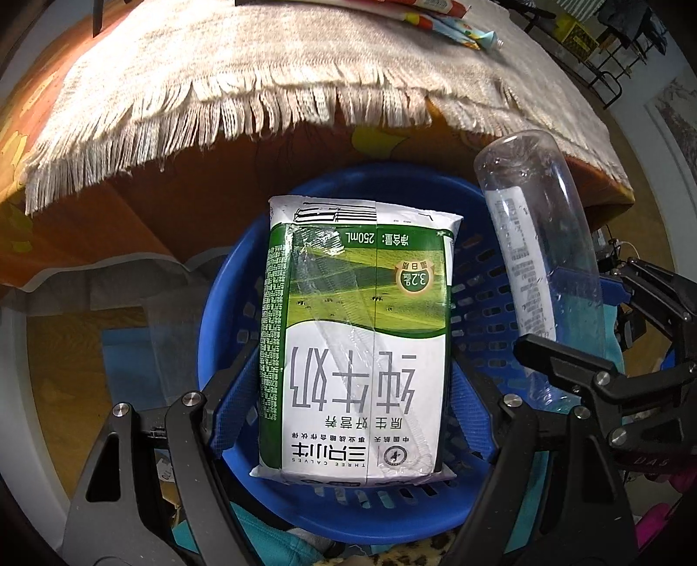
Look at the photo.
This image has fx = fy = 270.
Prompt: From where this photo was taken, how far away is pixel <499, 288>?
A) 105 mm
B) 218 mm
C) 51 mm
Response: B

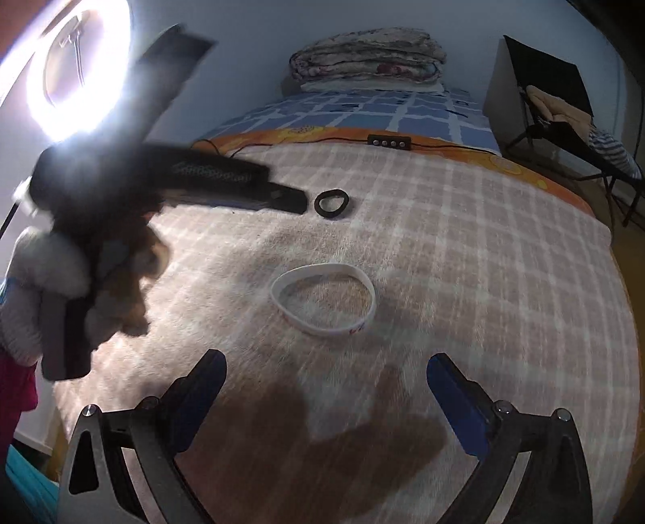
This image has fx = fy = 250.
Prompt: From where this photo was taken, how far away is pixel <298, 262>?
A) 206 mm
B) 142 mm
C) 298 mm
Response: A

